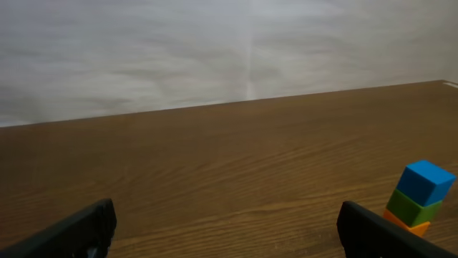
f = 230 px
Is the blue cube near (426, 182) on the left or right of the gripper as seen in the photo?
right
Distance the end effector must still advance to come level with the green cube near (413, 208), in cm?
12.0
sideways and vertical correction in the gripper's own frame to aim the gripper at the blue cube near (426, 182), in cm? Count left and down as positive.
[-19.4, 7.5]
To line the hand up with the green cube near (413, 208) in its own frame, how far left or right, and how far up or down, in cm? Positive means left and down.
[-19.1, 10.6]
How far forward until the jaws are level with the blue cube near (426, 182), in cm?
12.3
